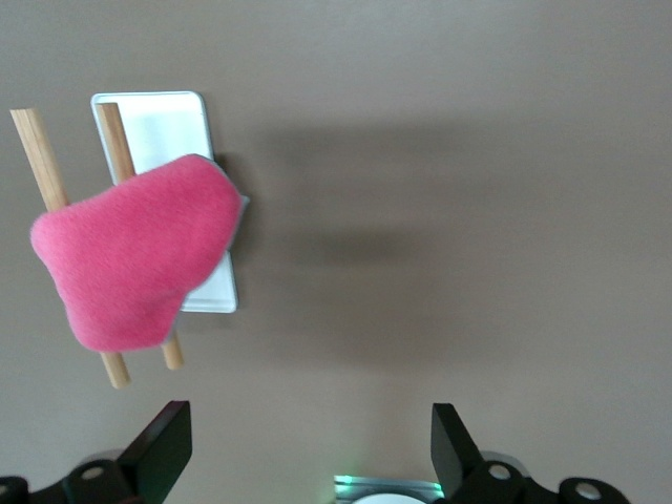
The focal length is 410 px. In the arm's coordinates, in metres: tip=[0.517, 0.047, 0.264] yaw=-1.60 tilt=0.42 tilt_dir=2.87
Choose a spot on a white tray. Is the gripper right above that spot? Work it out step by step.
White tray: at (164, 123)
Spot straight below the gripper: (356, 192)
Error right in the picture ≈ -0.181 m
Error up in the picture ≈ 0.066 m
Picture right, in the arm's axes = (cos(yaw), sin(yaw)) = (cos(-1.60), sin(-1.60)) = (-0.029, -1.000)
Picture up, in the arm's axes = (-sin(yaw), cos(yaw)) = (1.000, -0.029)
Move = error right · picture right + error up · picture up = -0.181 · (-0.029, -1.000) + 0.066 · (1.000, -0.029) = (0.071, 0.179) m
Target = tip + move = (0.517, 0.047) + (0.071, 0.179) = (0.588, 0.226) m
Distance to move = √(0.071² + 0.179²) = 0.193 m
Lined up (within 0.02 m)? 0.193 ≥ 0.02, so no
